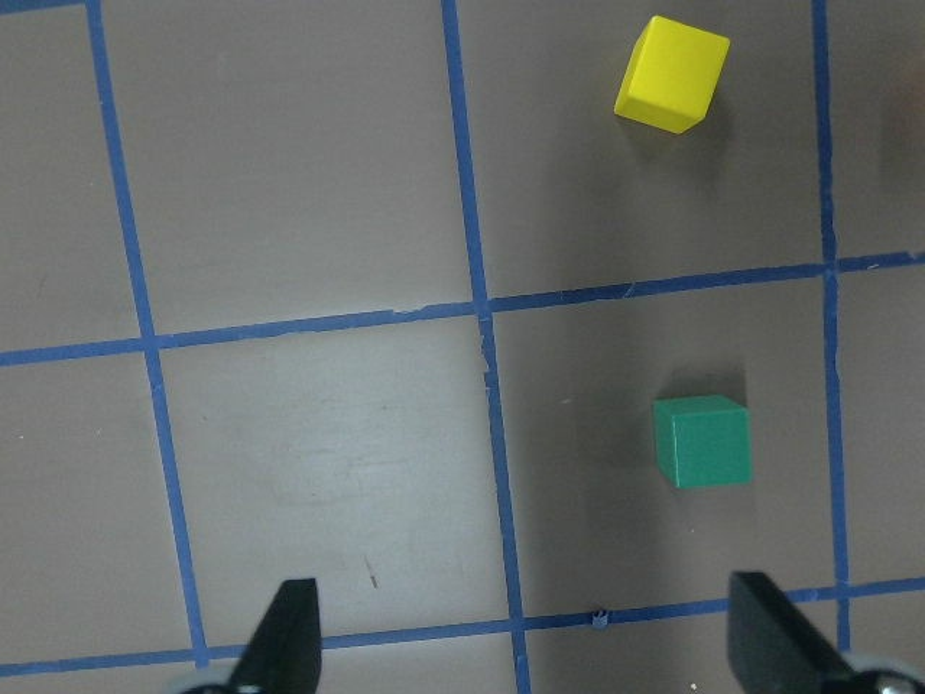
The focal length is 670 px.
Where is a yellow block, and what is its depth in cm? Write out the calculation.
Location: (675, 64)
Edges: (630, 62), (714, 90)
Size in pixels = √((714 - 630)² + (90 - 62)²) = 89 px
Real size ≈ 5.3 cm
Distance = focal length · real size / size in pixels = 670 · 5.3 / 89 = 39.9 cm
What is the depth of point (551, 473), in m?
0.48
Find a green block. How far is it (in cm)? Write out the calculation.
Location: (701, 433)
Edges: (657, 444), (749, 437)
Size in pixels = √((749 - 657)² + (444 - 437)²) = 92 px
Real size ≈ 6.0 cm
Distance = focal length · real size / size in pixels = 670 · 6.0 / 92 = 43.7 cm
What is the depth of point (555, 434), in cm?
47.8
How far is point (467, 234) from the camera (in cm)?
46.1
